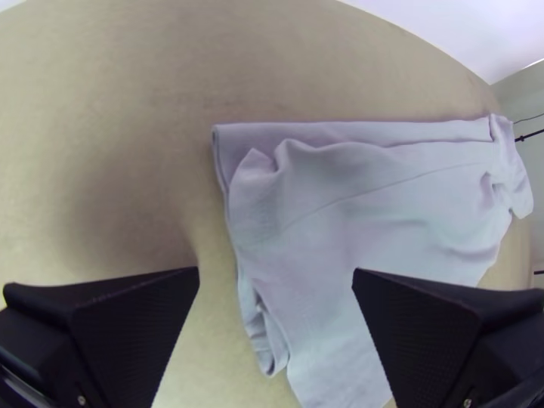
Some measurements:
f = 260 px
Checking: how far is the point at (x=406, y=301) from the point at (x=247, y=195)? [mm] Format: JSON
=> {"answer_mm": 79}
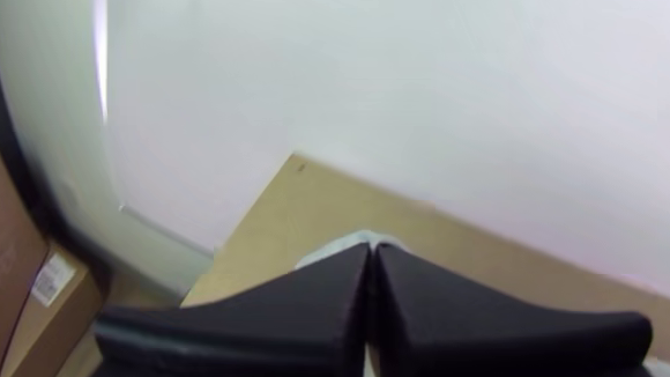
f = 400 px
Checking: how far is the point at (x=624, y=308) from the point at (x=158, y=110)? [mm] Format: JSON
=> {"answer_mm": 789}
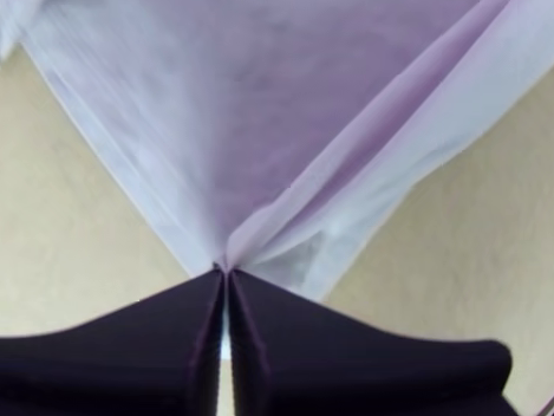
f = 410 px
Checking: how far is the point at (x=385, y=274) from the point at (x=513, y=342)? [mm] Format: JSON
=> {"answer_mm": 152}
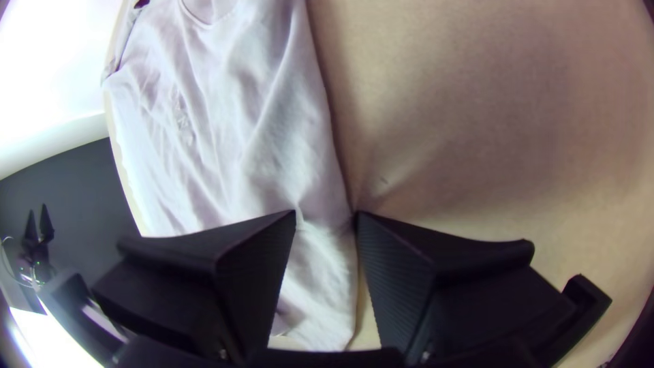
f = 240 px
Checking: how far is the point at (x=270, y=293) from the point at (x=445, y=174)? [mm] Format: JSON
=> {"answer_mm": 84}
